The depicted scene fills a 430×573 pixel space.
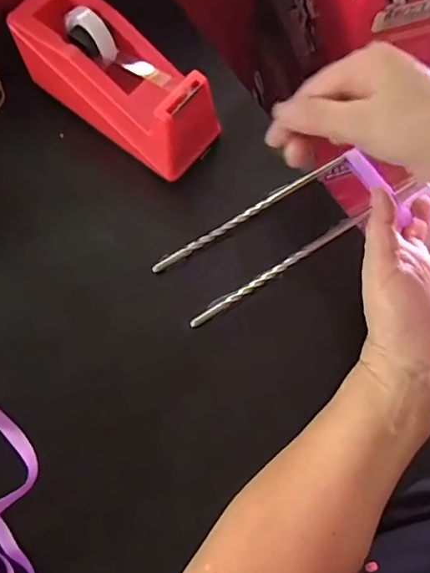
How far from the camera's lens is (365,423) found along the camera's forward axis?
290 mm

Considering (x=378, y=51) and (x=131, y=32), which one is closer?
(x=378, y=51)

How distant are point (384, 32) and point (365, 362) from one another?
0.303 meters

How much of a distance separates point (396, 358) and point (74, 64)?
28.9 cm

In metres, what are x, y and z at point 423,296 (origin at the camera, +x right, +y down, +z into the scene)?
(0.127, 0.007, 0.310)

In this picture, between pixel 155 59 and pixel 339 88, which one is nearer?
pixel 339 88

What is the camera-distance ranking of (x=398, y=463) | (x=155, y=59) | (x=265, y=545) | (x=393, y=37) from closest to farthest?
(x=265, y=545) < (x=398, y=463) < (x=155, y=59) < (x=393, y=37)

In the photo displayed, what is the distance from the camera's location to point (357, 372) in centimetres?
31.4

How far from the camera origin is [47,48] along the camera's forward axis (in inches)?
14.33

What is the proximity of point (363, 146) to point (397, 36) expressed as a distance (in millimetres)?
210

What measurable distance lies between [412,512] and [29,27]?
0.498m

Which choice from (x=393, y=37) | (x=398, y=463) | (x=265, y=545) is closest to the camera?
(x=265, y=545)

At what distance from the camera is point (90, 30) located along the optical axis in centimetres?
35.6

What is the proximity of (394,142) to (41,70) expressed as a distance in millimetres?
271

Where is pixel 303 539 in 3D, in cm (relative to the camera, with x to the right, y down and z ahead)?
(4.8, 13.6, 26.7)

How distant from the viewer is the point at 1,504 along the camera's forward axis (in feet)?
1.066

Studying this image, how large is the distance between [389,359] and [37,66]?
0.333 meters

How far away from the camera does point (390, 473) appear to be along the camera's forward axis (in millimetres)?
292

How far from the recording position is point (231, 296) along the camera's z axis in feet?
1.193

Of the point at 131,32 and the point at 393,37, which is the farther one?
the point at 393,37

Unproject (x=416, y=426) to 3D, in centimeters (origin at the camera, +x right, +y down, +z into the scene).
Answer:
(11.9, 8.3, 29.8)

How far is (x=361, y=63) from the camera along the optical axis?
0.302 metres

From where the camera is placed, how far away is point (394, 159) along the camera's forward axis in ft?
0.997
